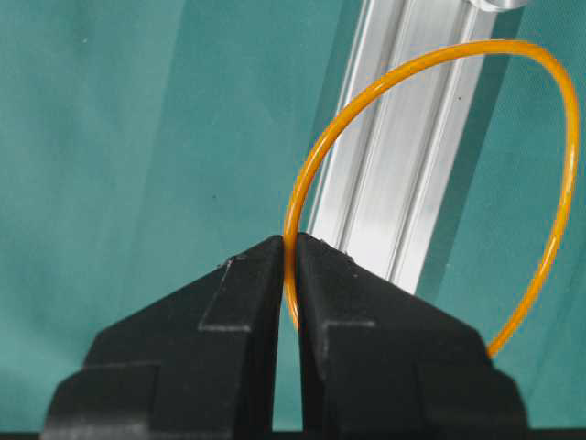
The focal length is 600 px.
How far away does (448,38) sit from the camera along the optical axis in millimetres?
278

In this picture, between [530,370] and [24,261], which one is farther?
[530,370]

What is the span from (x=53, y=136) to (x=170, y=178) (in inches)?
2.48

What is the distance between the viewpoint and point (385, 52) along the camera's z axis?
0.913 feet

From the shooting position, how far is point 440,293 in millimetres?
347

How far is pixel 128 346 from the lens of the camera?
7.9 cm

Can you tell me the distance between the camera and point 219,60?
30.2 cm

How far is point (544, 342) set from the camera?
0.36 metres

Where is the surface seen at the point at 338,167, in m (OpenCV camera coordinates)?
(0.024, -0.030, 0.292)

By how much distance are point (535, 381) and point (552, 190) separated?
0.399ft

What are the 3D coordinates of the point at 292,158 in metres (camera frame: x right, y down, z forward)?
(0.002, -0.038, 0.319)

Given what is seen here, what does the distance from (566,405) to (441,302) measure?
0.365 feet

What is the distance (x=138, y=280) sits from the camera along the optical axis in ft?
1.10

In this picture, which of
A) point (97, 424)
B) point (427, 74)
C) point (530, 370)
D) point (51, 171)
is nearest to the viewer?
point (97, 424)

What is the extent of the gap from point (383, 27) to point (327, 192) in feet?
0.27

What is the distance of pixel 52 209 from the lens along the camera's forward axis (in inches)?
12.53

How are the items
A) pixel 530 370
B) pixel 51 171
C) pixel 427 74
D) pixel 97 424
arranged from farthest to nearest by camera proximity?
pixel 530 370, pixel 51 171, pixel 427 74, pixel 97 424

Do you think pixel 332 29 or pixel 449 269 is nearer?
pixel 332 29

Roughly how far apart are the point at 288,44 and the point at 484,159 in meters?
0.12

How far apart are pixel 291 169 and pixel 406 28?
0.09 m

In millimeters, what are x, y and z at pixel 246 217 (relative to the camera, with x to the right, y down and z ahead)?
(-23, -6, 328)

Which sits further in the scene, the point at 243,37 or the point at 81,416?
the point at 243,37

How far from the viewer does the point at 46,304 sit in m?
0.34
